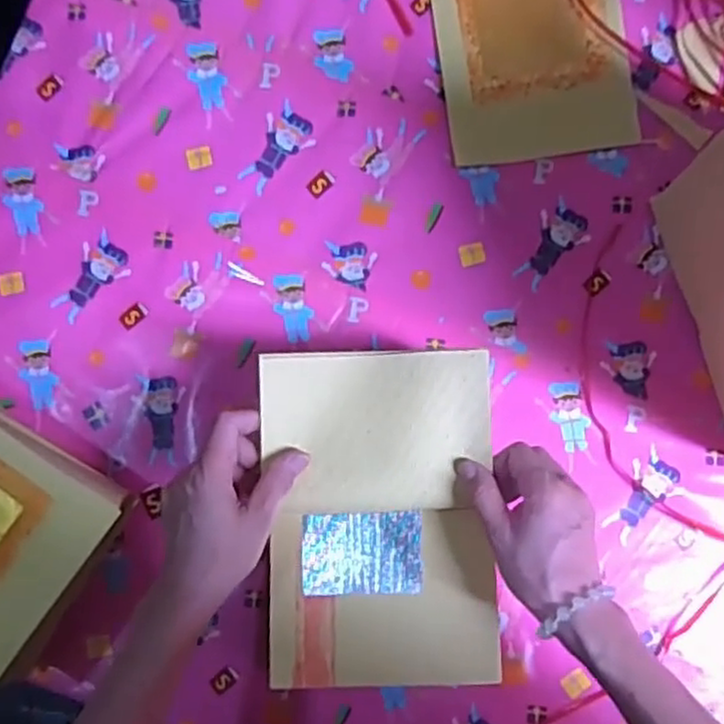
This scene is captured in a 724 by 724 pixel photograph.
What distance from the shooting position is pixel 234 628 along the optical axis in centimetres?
58.2

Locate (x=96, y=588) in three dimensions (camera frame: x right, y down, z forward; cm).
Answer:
(-21.6, 18.6, 59.0)

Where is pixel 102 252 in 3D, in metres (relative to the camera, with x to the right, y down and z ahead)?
(-0.217, -0.090, 0.636)

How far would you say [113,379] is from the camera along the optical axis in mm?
621

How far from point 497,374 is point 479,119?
218 mm

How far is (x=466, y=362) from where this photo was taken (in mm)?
492

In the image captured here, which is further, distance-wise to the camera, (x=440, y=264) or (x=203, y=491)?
(x=440, y=264)

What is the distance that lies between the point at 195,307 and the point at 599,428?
353 mm

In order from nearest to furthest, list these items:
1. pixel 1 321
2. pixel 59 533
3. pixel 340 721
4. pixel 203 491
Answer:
pixel 203 491 < pixel 59 533 < pixel 340 721 < pixel 1 321

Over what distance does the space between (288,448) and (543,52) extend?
16.04 inches

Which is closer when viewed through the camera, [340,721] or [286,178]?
[340,721]

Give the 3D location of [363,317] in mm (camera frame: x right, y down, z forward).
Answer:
(3, -36, 618)

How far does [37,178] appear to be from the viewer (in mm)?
644

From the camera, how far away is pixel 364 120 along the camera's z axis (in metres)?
0.644

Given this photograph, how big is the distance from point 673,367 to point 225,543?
1.274 ft

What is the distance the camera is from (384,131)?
2.100 feet

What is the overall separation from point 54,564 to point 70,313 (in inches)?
8.69

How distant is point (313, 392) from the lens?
0.501 meters

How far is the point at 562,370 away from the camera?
1.969ft

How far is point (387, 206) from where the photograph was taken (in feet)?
2.072

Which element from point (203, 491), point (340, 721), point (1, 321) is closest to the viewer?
point (203, 491)

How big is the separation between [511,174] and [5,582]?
19.89 inches

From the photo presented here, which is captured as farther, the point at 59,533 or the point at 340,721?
the point at 340,721
